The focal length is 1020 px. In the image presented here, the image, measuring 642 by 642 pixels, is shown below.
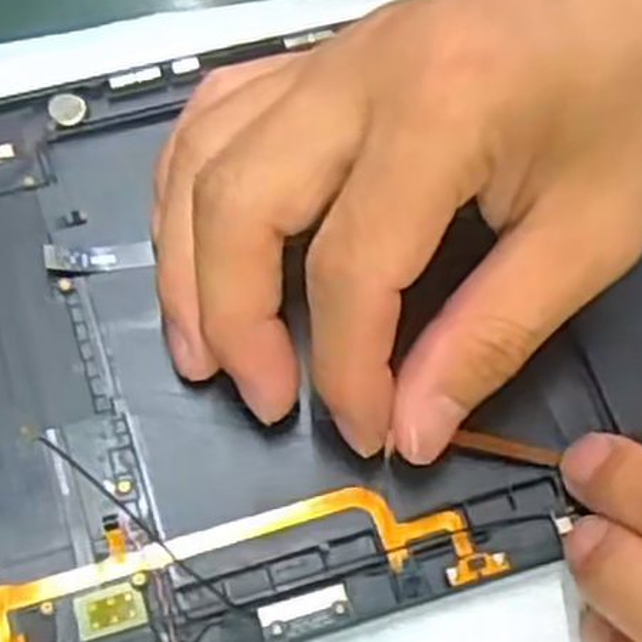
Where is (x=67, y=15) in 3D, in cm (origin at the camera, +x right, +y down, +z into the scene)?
(-7.1, -8.5, 28.8)

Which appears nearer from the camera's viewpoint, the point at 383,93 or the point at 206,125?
the point at 383,93

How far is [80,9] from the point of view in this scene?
0.289 meters

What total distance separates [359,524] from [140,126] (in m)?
0.120

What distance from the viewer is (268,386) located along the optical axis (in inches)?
8.87

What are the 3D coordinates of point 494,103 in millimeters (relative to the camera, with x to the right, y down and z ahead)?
(33, -41, 200)

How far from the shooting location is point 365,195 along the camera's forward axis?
0.666ft

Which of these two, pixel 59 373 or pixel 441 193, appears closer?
pixel 441 193

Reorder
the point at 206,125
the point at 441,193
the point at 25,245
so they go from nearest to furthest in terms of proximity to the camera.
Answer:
the point at 441,193
the point at 206,125
the point at 25,245

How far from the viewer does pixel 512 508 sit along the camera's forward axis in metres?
0.236

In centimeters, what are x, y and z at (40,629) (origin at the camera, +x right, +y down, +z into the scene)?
(-6.0, 6.7, 21.3)

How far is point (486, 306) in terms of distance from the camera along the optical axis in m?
0.221

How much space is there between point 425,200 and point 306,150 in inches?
1.09

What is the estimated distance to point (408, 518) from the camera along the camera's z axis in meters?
0.234

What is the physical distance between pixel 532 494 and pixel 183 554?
82 mm

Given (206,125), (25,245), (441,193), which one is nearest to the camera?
(441,193)

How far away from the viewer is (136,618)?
0.709 ft

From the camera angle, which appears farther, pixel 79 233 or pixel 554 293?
pixel 79 233

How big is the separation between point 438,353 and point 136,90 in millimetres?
115

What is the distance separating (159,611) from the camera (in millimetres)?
217

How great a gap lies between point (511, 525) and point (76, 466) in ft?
0.332

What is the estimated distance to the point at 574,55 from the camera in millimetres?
208

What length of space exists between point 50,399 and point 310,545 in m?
0.070
